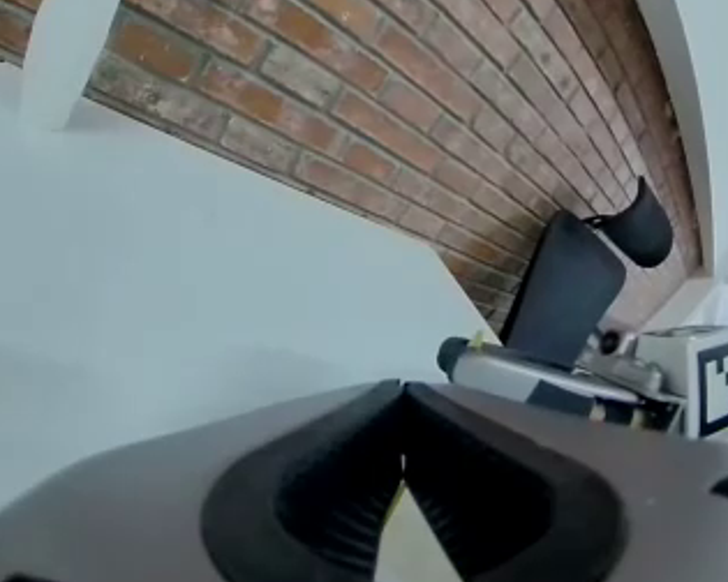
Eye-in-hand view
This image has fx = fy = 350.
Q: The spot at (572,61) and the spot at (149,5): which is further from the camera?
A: The spot at (572,61)
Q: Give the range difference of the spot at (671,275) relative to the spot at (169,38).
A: About 142.2 centimeters
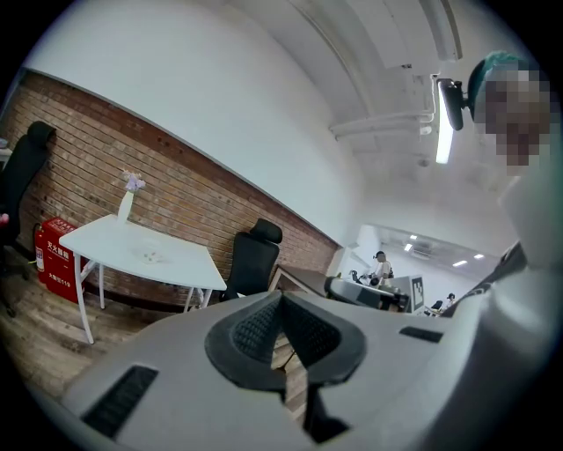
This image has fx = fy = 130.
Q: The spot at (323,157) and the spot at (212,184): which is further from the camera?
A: The spot at (323,157)
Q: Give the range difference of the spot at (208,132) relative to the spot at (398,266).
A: About -370.3 centimeters
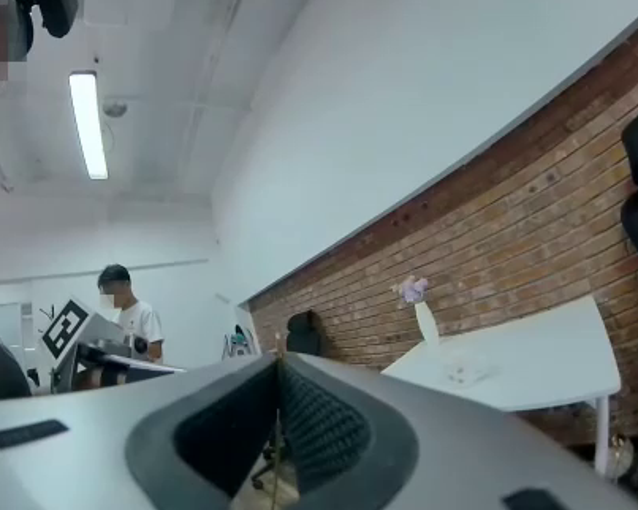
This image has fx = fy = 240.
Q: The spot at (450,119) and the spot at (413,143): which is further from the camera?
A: The spot at (413,143)
